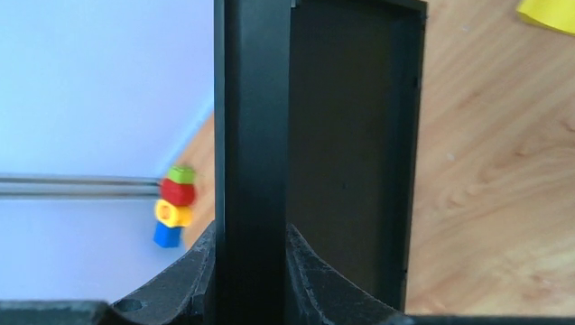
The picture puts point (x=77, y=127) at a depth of 538 mm.
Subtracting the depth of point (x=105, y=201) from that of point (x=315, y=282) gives -563 mm.
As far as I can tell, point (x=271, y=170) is 107 mm from the camera.
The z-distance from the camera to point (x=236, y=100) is 102 mm.
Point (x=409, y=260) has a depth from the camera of 417 mm.
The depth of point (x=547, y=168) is 351 mm.
